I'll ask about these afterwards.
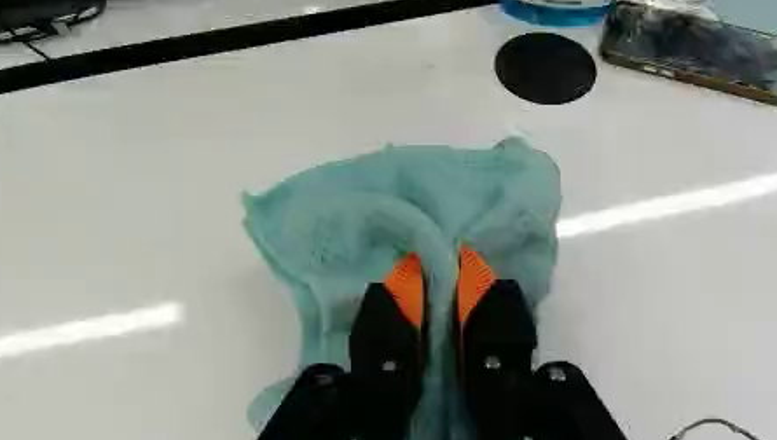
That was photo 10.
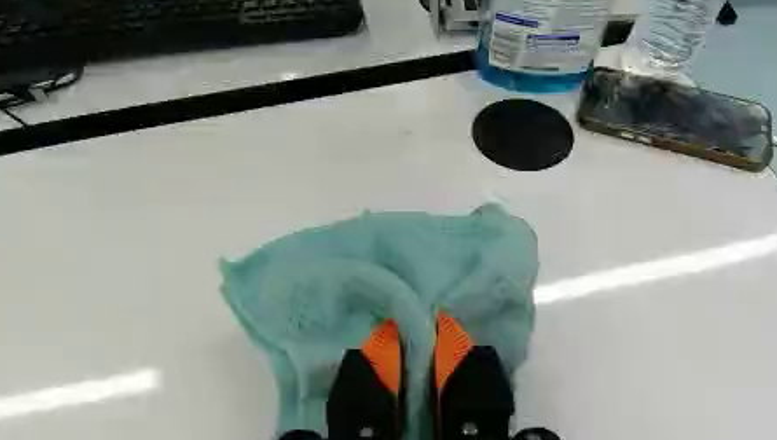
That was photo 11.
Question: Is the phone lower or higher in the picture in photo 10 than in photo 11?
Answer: higher

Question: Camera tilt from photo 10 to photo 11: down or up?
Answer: up

